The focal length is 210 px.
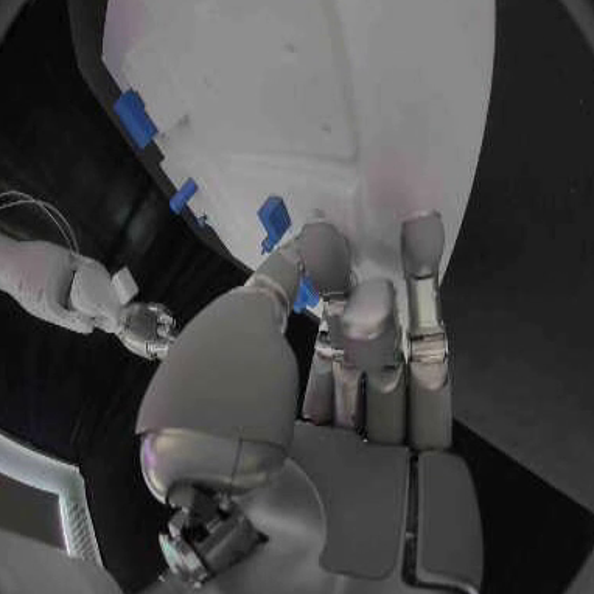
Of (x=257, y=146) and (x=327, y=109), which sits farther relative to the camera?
(x=257, y=146)

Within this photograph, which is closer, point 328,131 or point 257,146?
point 328,131

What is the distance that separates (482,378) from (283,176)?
21.7cm

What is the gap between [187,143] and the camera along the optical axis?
0.190m

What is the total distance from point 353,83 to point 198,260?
1251 millimetres

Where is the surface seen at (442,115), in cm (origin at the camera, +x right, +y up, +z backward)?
(5.4, 5.5, -5.8)

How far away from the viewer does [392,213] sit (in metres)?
0.107

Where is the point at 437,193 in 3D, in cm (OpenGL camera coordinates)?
(6.4, 3.8, -8.1)

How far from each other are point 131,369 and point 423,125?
1.478 metres

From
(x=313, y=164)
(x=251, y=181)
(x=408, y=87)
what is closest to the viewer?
(x=408, y=87)

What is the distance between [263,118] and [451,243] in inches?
4.65

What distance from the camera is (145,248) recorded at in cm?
103.5

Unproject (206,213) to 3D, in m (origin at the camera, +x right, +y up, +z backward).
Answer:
(-0.137, 0.101, -0.296)

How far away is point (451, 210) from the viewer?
0.081 m

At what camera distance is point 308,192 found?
0.127 m

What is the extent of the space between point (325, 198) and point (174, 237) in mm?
1339

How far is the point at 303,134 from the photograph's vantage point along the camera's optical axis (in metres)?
0.100

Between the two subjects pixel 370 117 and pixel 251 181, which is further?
pixel 251 181

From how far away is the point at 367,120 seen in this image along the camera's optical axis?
0.262 feet

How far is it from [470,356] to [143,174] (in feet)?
4.172

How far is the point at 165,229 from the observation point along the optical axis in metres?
1.106

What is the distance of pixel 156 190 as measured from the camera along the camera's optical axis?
939mm

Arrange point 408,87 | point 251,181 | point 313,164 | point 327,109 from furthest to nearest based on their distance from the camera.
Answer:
point 251,181 > point 313,164 > point 327,109 > point 408,87
